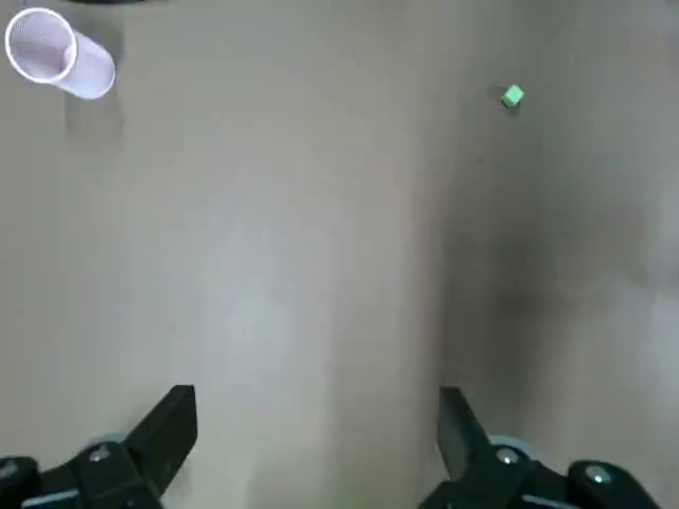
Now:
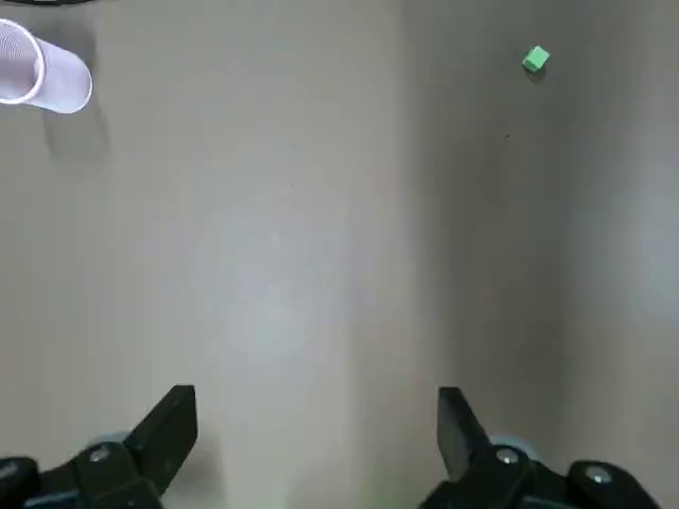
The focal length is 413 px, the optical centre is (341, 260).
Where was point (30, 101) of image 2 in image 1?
[57, 83]
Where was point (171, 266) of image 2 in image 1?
[165, 248]
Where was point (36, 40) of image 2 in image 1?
[73, 31]
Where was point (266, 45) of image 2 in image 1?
[276, 58]
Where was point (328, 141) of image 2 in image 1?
[322, 148]
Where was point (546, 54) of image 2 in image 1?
[521, 93]
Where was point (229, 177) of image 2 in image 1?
[229, 171]
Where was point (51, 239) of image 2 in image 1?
[56, 211]
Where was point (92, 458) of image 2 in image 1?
on the gripper
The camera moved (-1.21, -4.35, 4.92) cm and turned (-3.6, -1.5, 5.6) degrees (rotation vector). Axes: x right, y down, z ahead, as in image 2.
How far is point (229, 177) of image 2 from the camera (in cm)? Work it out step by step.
Match in image 1: (229, 171)
Lens distortion: small
Corrected for the turn = (229, 171) rotated by (3.6, 1.5, -5.6) degrees = (229, 155)
Shift in y = 155 - 177 = -22 px
Pixels from centre = 155 - 260 = -105 px
Depth = (focal length · move down - pixels from centre · move ahead) / shift = (413 · (-4.35) - (-105) · 4.92) / (-22) = (-1796.55 - (-516.6)) / (-22) = -1279.95 / (-22) = 58.2 cm
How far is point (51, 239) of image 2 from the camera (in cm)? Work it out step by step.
Match in image 1: (56, 211)
Lens distortion: small
Corrected for the turn = (56, 211) rotated by (3.6, 1.5, -5.6) degrees = (65, 213)
Shift in y = 213 - 239 = -26 px
Pixels from centre = 213 - 260 = -47 px
Depth = (focal length · move down - pixels from centre · move ahead) / shift = (413 · (-4.35) - (-47) · 4.92) / (-26) = (-1796.55 - (-231.24)) / (-26) = -1565.31 / (-26) = 60.2 cm
